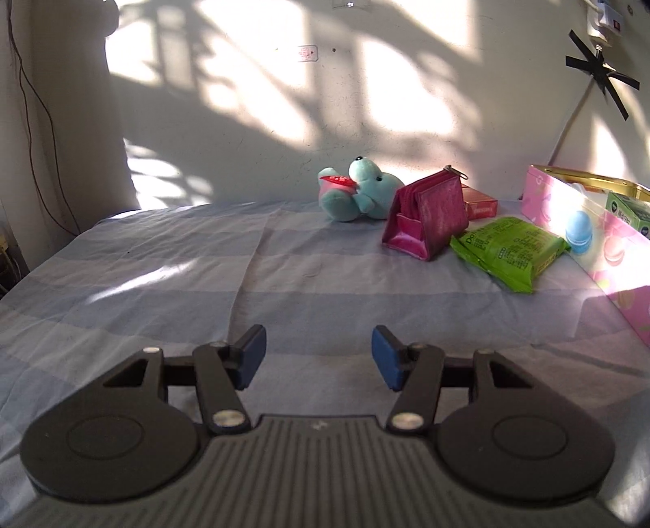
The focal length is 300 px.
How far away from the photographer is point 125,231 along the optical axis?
1.321 ft

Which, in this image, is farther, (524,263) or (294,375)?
(524,263)

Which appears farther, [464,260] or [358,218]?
[358,218]

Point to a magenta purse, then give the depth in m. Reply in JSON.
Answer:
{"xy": [431, 210], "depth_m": 0.259}

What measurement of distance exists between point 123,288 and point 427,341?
28.2 centimetres

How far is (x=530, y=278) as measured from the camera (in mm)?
202

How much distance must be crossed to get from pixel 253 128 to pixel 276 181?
0.088 meters

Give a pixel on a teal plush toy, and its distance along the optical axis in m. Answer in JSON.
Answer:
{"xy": [362, 190], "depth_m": 0.330}

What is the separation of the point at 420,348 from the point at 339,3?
0.423 m

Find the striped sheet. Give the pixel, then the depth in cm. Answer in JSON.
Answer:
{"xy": [183, 275], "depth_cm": 27.7}

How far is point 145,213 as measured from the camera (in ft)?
1.525

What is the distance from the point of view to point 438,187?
0.873 feet

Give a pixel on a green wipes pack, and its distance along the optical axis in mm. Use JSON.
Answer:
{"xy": [512, 251], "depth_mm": 222}

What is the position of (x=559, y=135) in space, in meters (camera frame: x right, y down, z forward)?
(0.394, -0.206, 0.346)

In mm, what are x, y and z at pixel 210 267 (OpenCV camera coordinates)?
(-106, 5, 288)

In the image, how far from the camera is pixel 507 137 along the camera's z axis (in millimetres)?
368

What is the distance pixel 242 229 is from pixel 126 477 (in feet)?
1.109

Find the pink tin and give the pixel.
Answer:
(601, 243)

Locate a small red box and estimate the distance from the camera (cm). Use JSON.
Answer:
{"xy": [482, 206], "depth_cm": 34.4}

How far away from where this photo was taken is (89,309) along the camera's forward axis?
0.775ft

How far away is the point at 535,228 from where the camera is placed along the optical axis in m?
0.261

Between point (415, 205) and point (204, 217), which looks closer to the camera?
point (415, 205)

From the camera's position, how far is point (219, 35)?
0.327m
